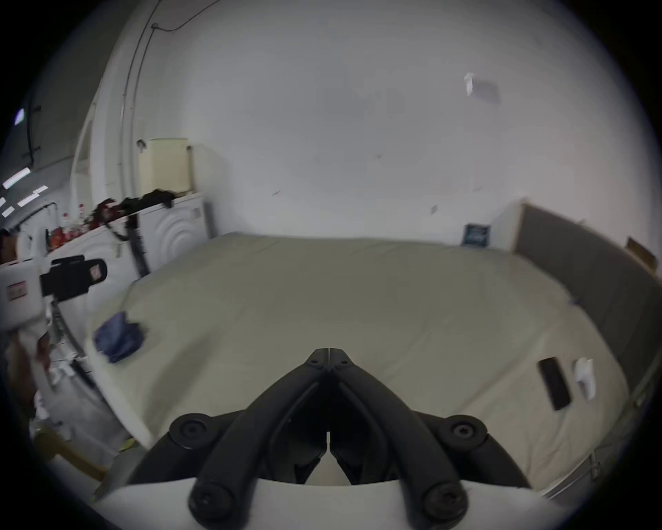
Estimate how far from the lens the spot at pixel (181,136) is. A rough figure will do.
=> 116 centimeters
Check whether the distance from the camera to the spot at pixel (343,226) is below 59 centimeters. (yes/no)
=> No
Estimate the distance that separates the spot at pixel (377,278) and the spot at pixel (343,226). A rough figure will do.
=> 60 centimeters
